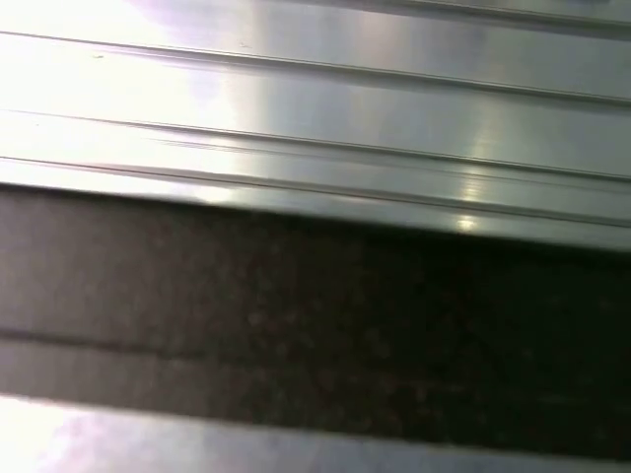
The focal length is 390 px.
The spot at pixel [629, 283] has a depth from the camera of 7 in.
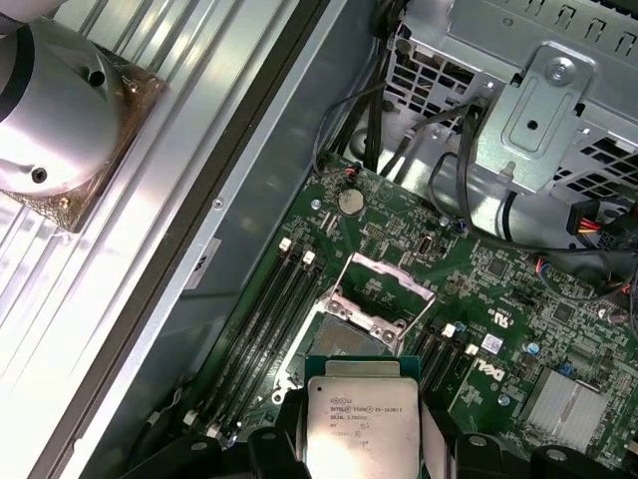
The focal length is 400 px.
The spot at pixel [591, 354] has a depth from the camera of 11 in.
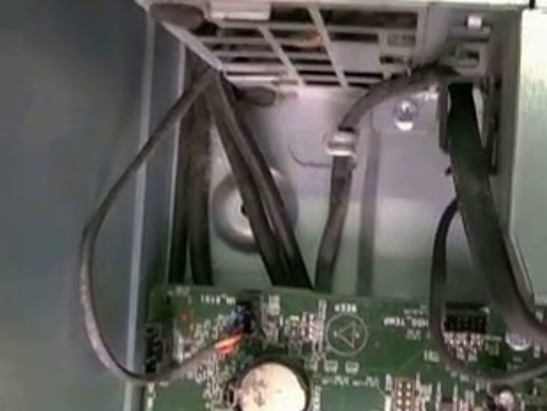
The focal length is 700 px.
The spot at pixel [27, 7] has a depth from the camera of 6 in.
